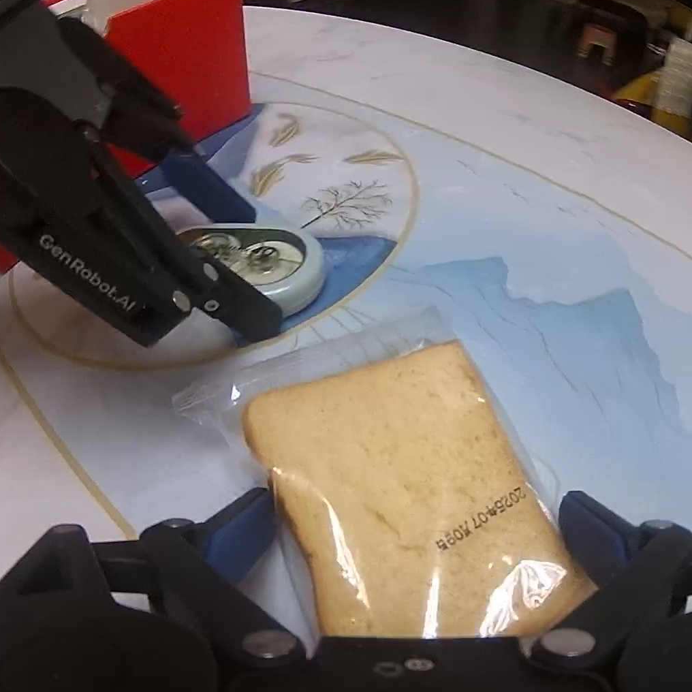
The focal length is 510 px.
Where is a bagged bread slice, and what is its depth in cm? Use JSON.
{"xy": [421, 526], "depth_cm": 12.9}
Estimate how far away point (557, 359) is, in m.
0.21
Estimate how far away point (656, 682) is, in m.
0.05
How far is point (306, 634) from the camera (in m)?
0.14
